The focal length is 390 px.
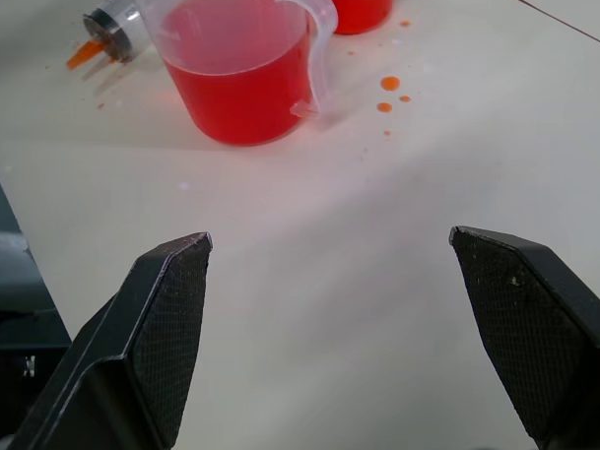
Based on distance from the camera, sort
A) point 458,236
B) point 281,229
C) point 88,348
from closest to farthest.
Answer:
point 88,348, point 458,236, point 281,229

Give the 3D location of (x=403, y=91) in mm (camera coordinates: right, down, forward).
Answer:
(67, -87, 252)

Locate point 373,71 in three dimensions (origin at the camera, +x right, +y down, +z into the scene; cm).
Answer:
(5.0, -10.4, 26.3)

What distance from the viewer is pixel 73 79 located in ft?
0.93

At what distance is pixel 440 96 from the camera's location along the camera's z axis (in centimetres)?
24.7

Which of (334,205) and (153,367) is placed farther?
(334,205)

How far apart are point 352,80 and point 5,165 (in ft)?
0.78

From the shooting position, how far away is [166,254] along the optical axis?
0.08 metres

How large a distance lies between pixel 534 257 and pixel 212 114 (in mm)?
196

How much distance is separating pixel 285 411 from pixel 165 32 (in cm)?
19.1

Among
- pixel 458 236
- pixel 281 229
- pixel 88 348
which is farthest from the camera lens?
pixel 281 229

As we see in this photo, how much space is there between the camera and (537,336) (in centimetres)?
7.0

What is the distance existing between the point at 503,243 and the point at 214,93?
180 mm

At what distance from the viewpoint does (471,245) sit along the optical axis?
0.09 m

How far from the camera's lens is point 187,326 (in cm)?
8.1

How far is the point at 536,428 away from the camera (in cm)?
6.9

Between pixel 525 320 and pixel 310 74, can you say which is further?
pixel 310 74

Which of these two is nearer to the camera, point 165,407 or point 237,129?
point 165,407

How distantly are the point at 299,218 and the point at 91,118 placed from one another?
16.7 cm

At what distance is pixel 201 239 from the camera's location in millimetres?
95

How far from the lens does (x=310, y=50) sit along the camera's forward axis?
8.75 inches

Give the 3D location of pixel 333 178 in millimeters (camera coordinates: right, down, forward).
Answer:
(19, -27, 224)

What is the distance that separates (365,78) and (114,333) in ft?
0.80
